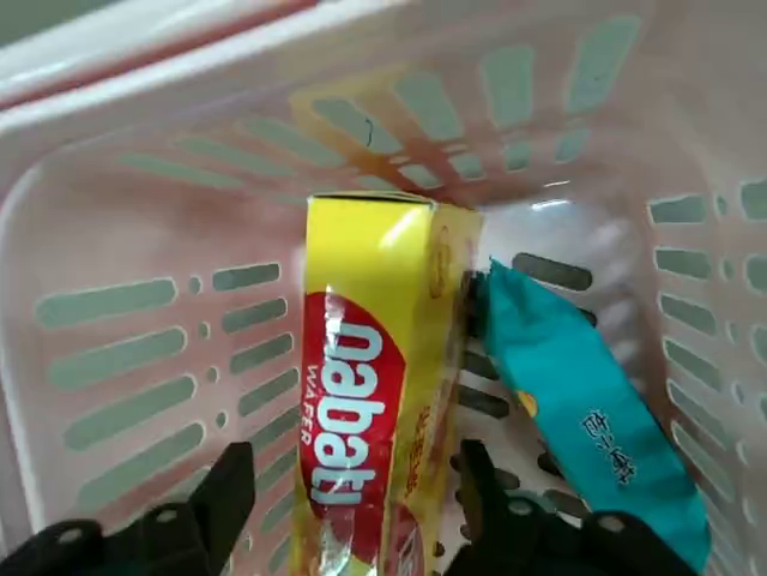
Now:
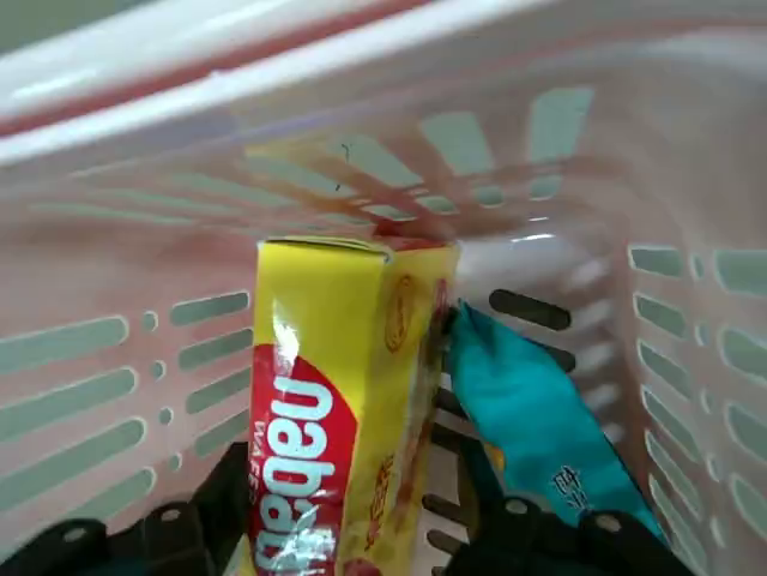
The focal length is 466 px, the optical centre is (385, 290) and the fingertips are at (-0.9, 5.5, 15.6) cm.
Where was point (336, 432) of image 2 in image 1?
[386, 372]
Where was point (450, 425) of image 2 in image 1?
[475, 386]
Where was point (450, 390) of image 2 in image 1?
[474, 352]
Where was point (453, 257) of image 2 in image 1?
[478, 222]
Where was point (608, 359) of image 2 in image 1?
[628, 316]
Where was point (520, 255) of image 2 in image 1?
[541, 220]
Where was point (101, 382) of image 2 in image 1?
[156, 338]
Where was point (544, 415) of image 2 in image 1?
[573, 364]
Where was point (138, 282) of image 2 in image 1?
[185, 246]
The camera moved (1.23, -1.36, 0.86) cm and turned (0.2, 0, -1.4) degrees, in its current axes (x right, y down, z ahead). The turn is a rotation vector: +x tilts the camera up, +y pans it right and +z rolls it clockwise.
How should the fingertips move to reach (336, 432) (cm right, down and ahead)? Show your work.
In image 1: (386, 372)
Lens distortion: small
Corrected for the turn = (386, 372) rotated by (-0.2, 0, 1.4) degrees = (384, 374)
Parallax in y = 374 - 432 = -58 px
Pixels from centre = 374 - 290 = 84 px
Depth = (focal length · move down - pixels from centre · move ahead) / parallax = (466 · (-1.36) - 84 · 0.86) / (-58) = (-633.76 - 72.24) / (-58) = -706 / (-58) = 12.2 cm
Right of the camera = (x - centre x) · depth / focal length = (336 - 385) · 12.2 / 466 = -1.3 cm
Down from the camera = (y - centre y) · depth / focal length = (432 - 290) · 12.2 / 466 = 3.7 cm
From the fingertips = (right, down, depth) - fingertips = (-1.3, 3.7, 12.2) - (-0.9, 5.5, 15.6) = (-0.4, -1.8, -3.4) cm
Between the fingers? no
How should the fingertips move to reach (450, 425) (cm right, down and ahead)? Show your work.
In image 1: (475, 386)
Lens distortion: small
Corrected for the turn = (475, 386) rotated by (-0.2, 0, 1.4) degrees = (473, 390)
Parallax in y = 390 - 425 = -35 px
Pixels from centre = 390 - 290 = 100 px
Depth = (focal length · move down - pixels from centre · move ahead) / parallax = (466 · (-1.36) - 100 · 0.86) / (-35) = (-633.76 - 86) / (-35) = -719.76 / (-35) = 20.6 cm
Right of the camera = (x - centre x) · depth / focal length = (450 - 385) · 20.6 / 466 = 2.9 cm
Down from the camera = (y - centre y) · depth / focal length = (425 - 290) · 20.6 / 466 = 6.0 cm
From the fingertips = (right, down, depth) - fingertips = (2.9, 6.0, 20.6) - (-0.9, 5.5, 15.6) = (3.8, 0.5, 5.0) cm
Between the fingers? no
